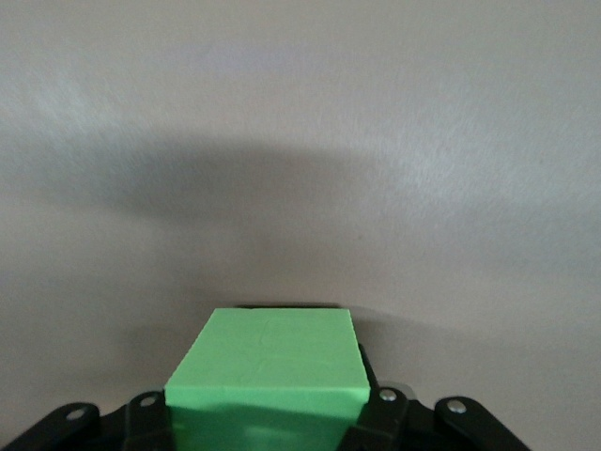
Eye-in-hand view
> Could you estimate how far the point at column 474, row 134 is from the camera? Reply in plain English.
Along the camera's viewing axis, the point at column 474, row 134 is 0.153 meters out.
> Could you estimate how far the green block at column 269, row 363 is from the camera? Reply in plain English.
Along the camera's viewing axis, the green block at column 269, row 363 is 0.117 meters out.
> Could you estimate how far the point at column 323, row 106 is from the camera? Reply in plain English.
Along the camera's viewing axis, the point at column 323, row 106 is 0.155 meters out.
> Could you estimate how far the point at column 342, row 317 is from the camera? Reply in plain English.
Along the camera's viewing axis, the point at column 342, row 317 is 0.155 meters out.
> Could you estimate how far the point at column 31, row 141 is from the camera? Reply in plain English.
Along the camera's viewing axis, the point at column 31, row 141 is 0.164 meters out.
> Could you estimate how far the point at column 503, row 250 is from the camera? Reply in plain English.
Along the camera's viewing axis, the point at column 503, row 250 is 0.161 meters out.
